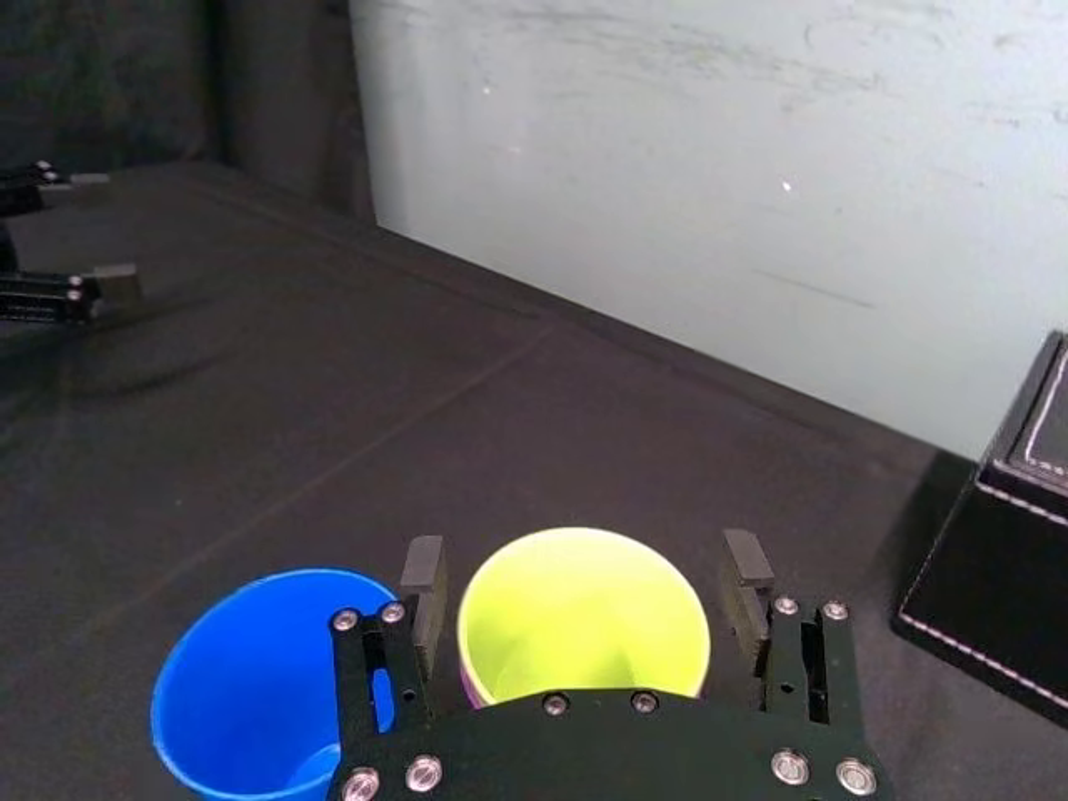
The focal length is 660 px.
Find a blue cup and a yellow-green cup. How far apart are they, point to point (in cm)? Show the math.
Blue cup: pixel (256, 676), depth ≈ 19.3 cm
Yellow-green cup: pixel (583, 616), depth ≈ 20.2 cm
Offset across the image ≈ 9.9 cm
Depth offset = 20.2 − 19.3 = 0.9 cm
Total distance = √(offset across the image² + depth offset²) = √(9.9² + 0.9²) = 9.9 cm
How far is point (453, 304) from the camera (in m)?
0.50
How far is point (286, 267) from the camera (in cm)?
54.4
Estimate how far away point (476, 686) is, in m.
0.17
